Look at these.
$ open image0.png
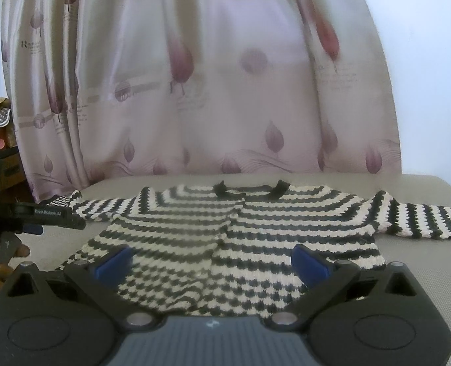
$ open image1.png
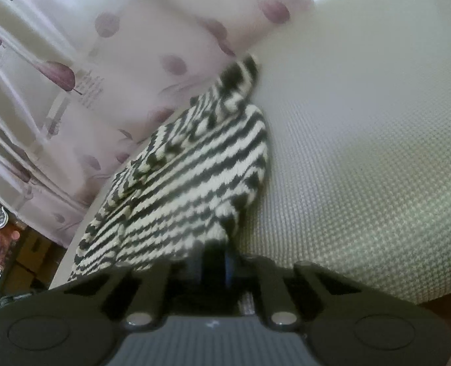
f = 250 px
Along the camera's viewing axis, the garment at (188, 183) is 28.0cm out.
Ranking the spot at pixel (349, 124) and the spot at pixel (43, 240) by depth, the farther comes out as the spot at pixel (43, 240).
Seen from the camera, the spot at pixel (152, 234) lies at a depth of 26.7cm.
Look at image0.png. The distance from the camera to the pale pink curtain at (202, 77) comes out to 64.5cm.
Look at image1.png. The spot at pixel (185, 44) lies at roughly 55.9cm from the camera.
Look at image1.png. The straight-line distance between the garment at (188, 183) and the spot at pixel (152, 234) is 7.3cm.
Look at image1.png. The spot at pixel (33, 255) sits 95.8cm from the camera.
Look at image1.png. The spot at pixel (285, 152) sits 19.7cm from the camera.
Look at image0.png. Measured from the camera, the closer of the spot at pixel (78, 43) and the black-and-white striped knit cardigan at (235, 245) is the black-and-white striped knit cardigan at (235, 245).
